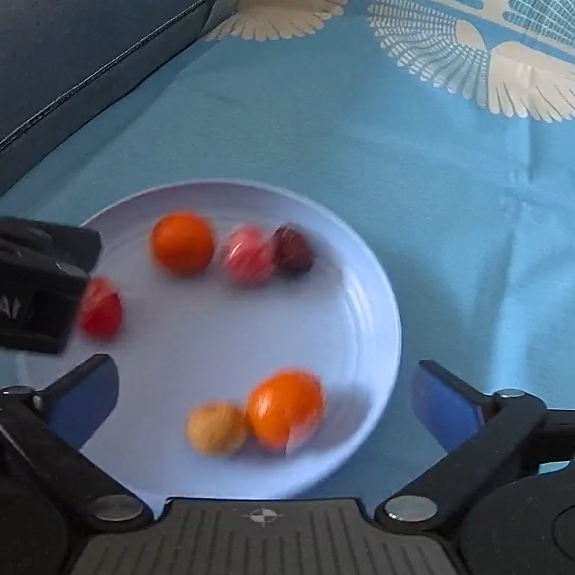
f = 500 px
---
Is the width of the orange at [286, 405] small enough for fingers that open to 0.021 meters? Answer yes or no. No
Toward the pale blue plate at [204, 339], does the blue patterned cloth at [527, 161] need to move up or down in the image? Down
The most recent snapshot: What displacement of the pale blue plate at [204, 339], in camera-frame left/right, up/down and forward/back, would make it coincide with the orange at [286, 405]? Right: 0.042 meters, down: 0.020 meters and back: 0.050 meters
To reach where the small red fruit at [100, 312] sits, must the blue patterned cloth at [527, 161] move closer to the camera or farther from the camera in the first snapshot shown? Closer
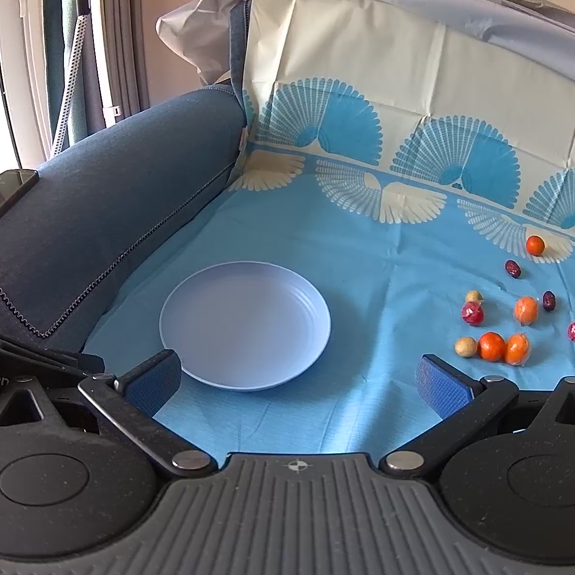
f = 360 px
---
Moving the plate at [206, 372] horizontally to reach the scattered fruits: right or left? Right
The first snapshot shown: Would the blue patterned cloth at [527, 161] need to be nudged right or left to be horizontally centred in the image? Left
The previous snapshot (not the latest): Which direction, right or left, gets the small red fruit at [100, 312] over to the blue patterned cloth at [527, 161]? Right
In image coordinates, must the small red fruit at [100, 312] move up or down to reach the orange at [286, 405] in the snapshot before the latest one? Down
